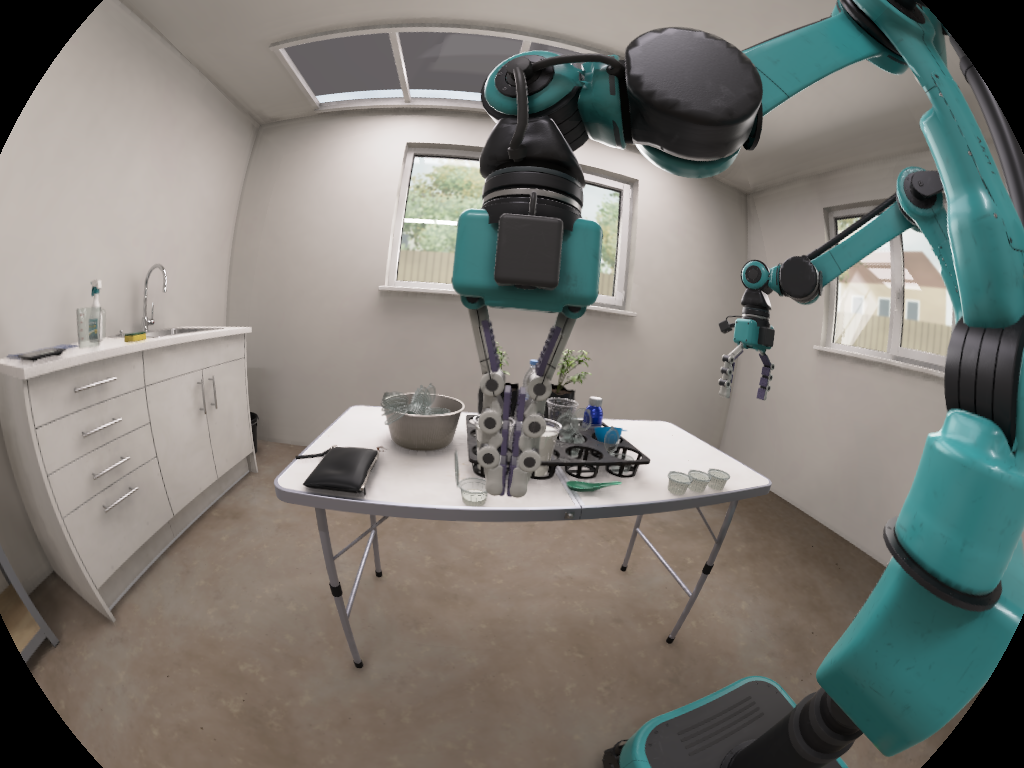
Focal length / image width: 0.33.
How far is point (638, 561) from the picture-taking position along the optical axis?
1378mm

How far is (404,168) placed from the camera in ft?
6.500

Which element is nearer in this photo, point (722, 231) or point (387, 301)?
point (387, 301)

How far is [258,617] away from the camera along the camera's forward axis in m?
0.743

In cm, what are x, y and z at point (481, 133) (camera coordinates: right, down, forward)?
(-21.5, -176.8, 192.8)

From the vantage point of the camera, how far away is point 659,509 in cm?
62.7

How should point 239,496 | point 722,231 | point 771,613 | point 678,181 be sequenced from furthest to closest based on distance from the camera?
point 722,231 → point 678,181 → point 239,496 → point 771,613

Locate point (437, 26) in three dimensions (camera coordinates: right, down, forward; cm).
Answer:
(-36.5, -175.1, 95.7)

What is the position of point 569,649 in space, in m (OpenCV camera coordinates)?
(0.194, 0.898, 0.887)

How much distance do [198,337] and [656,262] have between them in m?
2.906

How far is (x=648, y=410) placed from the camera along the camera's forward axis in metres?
2.545

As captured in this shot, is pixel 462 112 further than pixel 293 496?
Yes

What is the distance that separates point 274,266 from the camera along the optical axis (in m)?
1.896

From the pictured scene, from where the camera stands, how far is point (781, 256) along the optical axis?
201.9 cm

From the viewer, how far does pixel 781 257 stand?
6.628ft

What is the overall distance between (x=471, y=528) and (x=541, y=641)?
0.742m

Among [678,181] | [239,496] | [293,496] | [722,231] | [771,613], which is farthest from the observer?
[722,231]

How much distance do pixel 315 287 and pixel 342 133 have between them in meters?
1.182

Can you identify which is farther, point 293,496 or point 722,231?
point 722,231

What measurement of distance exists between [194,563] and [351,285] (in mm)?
1877

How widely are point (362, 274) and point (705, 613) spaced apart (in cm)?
265.0

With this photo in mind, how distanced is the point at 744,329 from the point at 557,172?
58.7 cm

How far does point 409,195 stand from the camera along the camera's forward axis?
3.488 metres
